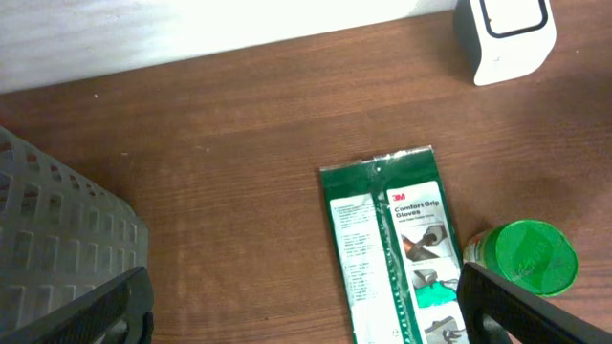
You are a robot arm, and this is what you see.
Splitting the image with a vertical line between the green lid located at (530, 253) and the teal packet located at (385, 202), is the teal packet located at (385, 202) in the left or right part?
left
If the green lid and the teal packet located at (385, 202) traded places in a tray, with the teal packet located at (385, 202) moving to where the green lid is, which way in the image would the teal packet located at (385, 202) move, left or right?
right
